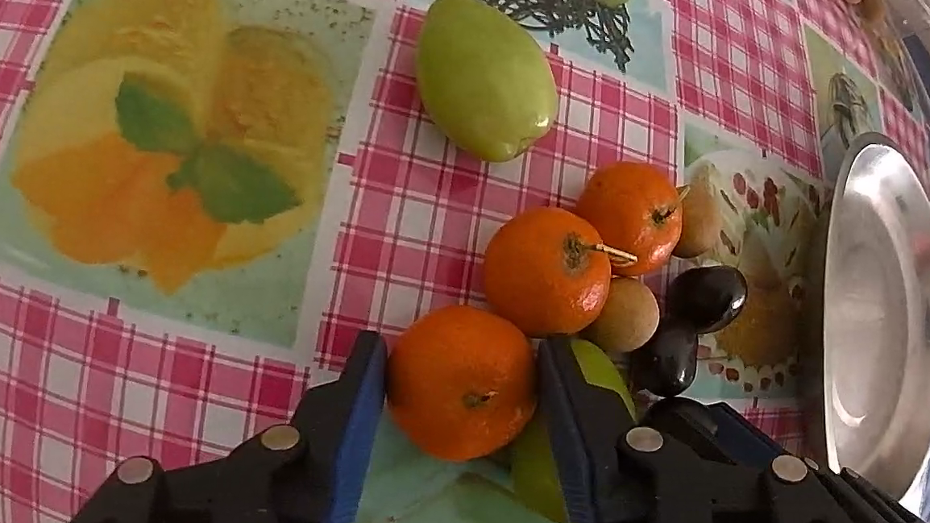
Operator: Determine the physical width of the green fruit located at (x=485, y=81). In cm, please. Tell me briefly.
Robot: About 4.7 cm across.
Operator: Depth of the tangerine located at (x=462, y=369) from the viewer (cm)? Tell me briefly.
Robot: Depth: 11.1 cm.
